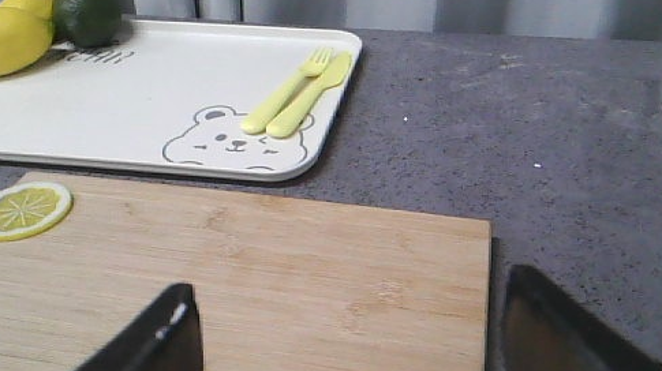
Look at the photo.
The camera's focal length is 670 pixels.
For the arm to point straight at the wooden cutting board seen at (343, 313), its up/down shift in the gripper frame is 14.0 centimeters down.
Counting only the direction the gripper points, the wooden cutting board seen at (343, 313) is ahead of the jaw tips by 20.5 centimeters.
